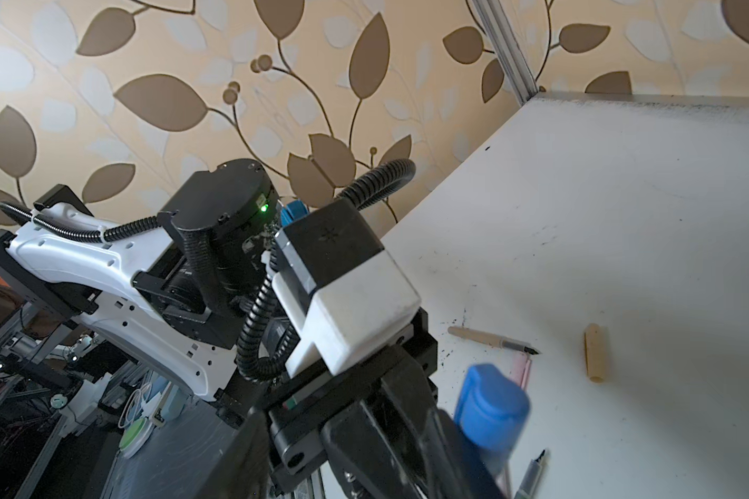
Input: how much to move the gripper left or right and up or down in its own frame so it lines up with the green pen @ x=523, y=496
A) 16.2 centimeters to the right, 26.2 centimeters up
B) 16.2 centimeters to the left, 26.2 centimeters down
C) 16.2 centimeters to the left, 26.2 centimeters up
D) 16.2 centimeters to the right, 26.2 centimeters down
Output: D
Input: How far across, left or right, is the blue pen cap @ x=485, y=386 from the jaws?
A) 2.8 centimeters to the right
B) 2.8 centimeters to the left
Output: A
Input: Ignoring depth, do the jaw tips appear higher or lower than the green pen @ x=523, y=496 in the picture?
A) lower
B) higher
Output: B
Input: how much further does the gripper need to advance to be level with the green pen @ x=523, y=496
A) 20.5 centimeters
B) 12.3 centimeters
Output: B
